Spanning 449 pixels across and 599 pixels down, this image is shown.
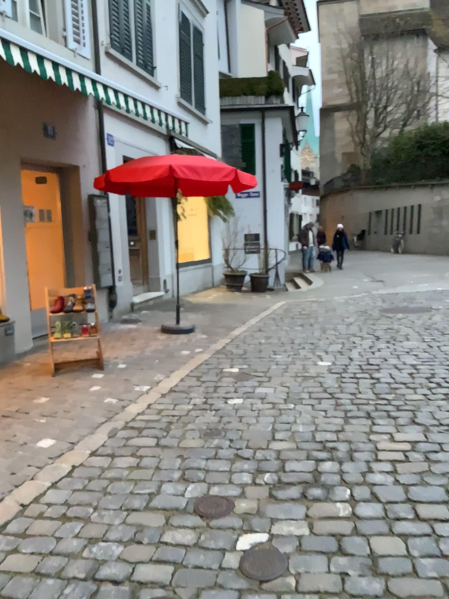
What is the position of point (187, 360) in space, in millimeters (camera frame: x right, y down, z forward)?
(-351, 650, 4832)

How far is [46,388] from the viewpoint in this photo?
4141 mm

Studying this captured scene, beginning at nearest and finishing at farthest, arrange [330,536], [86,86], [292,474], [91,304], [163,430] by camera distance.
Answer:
1. [330,536]
2. [292,474]
3. [163,430]
4. [86,86]
5. [91,304]

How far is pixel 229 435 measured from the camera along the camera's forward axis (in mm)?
3191

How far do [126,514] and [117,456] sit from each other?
25.0 inches

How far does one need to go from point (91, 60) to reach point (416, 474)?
13.7ft

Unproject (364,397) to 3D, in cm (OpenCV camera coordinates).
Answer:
(105, 78, 371)

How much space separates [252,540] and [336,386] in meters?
2.07

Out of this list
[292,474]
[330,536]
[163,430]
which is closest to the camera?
[330,536]

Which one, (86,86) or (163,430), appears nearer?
(163,430)

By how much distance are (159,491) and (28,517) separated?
0.63m

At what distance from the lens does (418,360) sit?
457 cm

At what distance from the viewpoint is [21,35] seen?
3404 mm

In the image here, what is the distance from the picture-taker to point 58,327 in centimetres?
463

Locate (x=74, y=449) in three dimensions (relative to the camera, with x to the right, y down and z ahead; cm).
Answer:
(-91, 95, 306)

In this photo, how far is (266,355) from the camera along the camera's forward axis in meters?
4.94

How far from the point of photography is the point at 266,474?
8.74 ft

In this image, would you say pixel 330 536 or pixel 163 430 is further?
pixel 163 430

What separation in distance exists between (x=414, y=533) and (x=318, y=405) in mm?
1560

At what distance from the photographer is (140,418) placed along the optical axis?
139 inches

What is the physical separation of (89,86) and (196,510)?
3506mm

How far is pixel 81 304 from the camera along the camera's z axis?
4.82 meters
